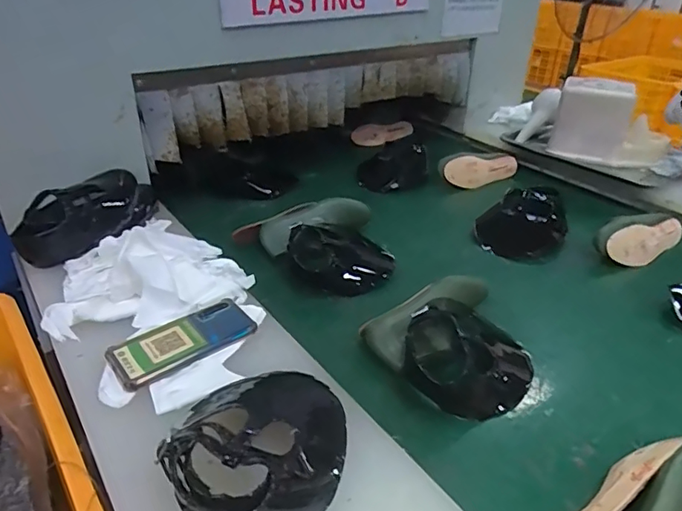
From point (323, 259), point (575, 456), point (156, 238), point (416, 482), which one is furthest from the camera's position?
point (323, 259)

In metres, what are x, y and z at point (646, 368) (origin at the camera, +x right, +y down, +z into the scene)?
(0.400, 0.148, 0.668)

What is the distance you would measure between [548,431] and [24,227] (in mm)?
750

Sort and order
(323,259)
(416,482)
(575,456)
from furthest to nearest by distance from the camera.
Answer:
(323,259), (575,456), (416,482)

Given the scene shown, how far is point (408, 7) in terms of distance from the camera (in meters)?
1.053

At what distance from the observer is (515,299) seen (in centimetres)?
79.0

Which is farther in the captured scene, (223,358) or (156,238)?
(156,238)

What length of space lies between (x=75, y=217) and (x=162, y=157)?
0.783 feet

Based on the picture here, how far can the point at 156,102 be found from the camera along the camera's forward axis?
2.922ft

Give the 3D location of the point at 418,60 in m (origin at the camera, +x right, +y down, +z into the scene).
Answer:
(0.175, -0.441, 1.155)

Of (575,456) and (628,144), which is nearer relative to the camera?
(575,456)

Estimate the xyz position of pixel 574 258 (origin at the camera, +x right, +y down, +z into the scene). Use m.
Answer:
(0.410, 0.006, 0.896)

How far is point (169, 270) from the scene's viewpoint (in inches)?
26.95

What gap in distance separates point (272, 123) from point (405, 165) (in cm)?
33.1

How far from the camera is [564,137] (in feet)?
3.758

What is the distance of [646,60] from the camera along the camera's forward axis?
2.432 m

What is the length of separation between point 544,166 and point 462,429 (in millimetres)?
805

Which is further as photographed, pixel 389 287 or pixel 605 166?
pixel 605 166

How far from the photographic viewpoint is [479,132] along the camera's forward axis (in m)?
1.384

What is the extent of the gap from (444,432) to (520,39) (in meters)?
1.147

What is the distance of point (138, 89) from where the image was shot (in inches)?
34.03

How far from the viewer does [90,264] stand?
74.2 cm

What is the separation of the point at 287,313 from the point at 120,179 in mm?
367
